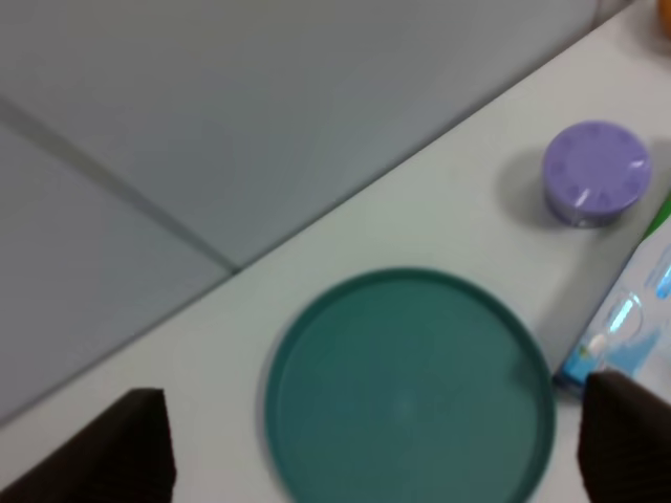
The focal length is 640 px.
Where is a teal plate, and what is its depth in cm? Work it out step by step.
Pixel: (409, 393)
Edge pixels: (267, 386), (550, 386)
Apparent size = 550 − 267 = 283 px
Real size ≈ 19.9 cm
Depth = focal length × real size ÷ apparent size = 640 × 19.9 ÷ 283 = 45.0 cm
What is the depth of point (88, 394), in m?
0.519
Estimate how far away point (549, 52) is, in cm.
53.2
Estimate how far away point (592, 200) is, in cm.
42.8
